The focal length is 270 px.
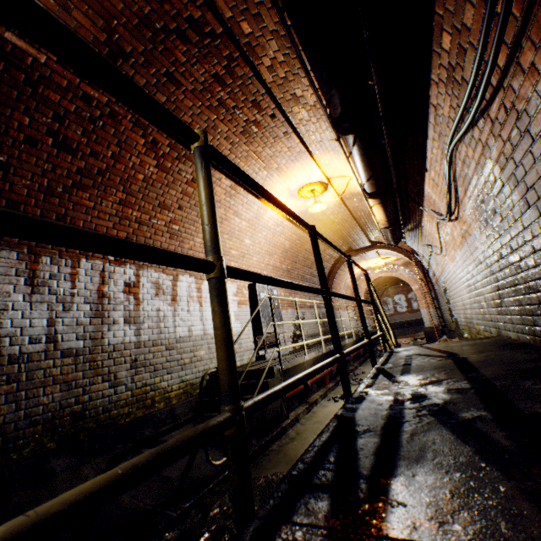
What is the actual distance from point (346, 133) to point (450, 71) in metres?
1.10

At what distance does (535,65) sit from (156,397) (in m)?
5.03

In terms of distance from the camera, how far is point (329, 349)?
7.34 m

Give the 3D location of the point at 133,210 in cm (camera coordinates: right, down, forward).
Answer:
(-213, -93, 422)

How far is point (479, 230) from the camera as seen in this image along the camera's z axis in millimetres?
3012

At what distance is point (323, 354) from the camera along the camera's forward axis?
691 centimetres

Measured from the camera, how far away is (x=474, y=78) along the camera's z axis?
178 cm

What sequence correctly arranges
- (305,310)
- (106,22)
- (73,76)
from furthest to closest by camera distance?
1. (305,310)
2. (73,76)
3. (106,22)

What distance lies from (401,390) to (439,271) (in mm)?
7200

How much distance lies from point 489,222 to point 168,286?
455cm

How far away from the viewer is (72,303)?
3389 mm

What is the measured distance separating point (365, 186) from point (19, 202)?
4.73 meters

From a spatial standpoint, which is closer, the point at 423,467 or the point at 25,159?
the point at 423,467

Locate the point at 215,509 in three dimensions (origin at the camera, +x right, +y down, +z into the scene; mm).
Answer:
(-500, 2155, 2441)

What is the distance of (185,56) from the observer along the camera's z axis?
313 cm

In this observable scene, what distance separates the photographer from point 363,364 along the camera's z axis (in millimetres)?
9742

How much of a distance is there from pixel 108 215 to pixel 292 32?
3305 millimetres

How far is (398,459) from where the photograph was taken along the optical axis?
0.91m

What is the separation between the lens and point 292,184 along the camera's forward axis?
20.3 feet

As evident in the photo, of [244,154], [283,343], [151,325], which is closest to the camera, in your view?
[151,325]

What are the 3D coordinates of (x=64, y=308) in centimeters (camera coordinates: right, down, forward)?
(-251, 46, 330)

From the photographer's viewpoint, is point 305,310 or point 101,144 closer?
point 101,144

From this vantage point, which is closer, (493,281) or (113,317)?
(493,281)
